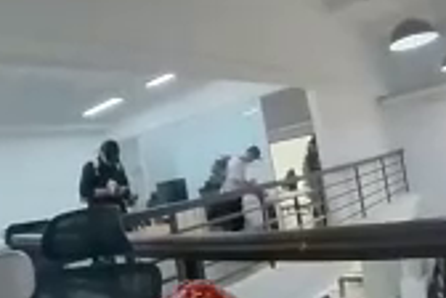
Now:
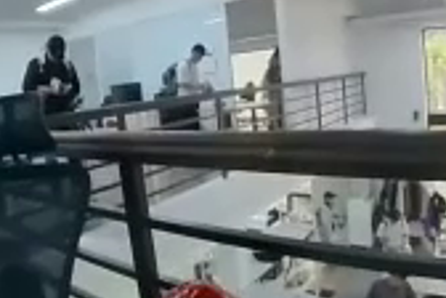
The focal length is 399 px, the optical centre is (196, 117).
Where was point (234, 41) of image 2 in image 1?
[272, 131]
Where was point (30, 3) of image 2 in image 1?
[78, 109]
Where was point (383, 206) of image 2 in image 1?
[437, 282]
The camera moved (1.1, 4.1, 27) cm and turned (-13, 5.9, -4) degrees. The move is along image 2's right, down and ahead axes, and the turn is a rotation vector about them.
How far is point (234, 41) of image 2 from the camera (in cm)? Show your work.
In image 1: (272, 131)
Lens distortion: small
Corrected for the turn = (272, 131) rotated by (13, -5.9, 4) degrees = (233, 44)
Shift in y = 44 − 41 = 3 px, too small to triangulate
Estimated depth ≈ 570.5 cm
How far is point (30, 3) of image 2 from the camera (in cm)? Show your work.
In image 1: (78, 109)
Lens distortion: too large to triangulate
Estimated depth ≈ 575.9 cm
